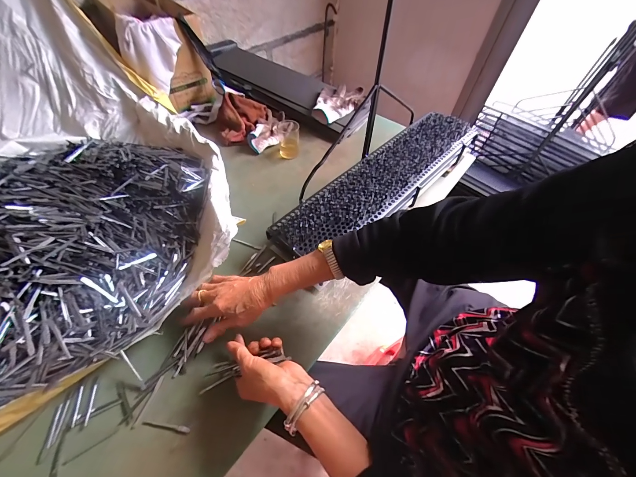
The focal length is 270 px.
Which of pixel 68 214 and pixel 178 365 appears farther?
pixel 68 214

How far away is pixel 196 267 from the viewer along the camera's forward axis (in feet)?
1.669

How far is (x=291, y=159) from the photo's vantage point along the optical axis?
29.62 inches

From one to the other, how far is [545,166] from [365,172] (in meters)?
1.165

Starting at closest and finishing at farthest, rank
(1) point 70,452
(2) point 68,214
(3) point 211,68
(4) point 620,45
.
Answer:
(1) point 70,452 → (2) point 68,214 → (3) point 211,68 → (4) point 620,45

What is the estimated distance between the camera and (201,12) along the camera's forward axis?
1.023 metres

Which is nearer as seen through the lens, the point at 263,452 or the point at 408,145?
the point at 408,145

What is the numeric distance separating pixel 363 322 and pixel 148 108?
94.1cm

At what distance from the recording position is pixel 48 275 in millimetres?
410

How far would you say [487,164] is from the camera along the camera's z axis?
130.4 centimetres

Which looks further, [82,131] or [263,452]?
[263,452]

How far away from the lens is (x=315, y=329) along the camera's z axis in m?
0.495

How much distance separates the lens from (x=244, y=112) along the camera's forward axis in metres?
0.795

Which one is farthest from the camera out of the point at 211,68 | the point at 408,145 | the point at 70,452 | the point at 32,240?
the point at 211,68

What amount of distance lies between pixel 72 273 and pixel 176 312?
16.3cm

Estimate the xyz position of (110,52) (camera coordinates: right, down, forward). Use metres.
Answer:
(-0.516, -0.463, 0.681)

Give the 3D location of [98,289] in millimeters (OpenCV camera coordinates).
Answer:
(-351, 82, 439)

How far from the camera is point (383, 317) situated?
3.331ft

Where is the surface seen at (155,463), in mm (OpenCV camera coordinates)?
(-218, 302, 368)

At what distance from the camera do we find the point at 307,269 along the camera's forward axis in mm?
407

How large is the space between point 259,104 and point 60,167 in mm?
510

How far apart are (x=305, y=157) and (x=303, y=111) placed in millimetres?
180

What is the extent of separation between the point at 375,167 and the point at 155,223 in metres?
0.482
